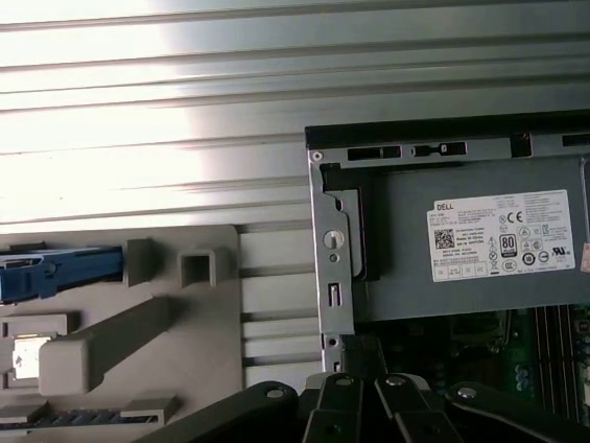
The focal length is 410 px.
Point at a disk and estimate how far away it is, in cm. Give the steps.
Pixel: (42, 272)
Edges: (58, 248), (63, 290)
Apparent size = √((63 - 58)² + (290 - 248)²) = 42 px
Actual size ≈ 2.6 cm
Depth = focal length · actual size / apparent size = 410 · 2.6 / 42 = 25.4 cm
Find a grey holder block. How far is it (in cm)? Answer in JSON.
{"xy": [115, 329], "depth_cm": 26.4}
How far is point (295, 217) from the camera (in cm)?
37.4
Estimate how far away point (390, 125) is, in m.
0.21
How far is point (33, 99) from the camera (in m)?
0.37
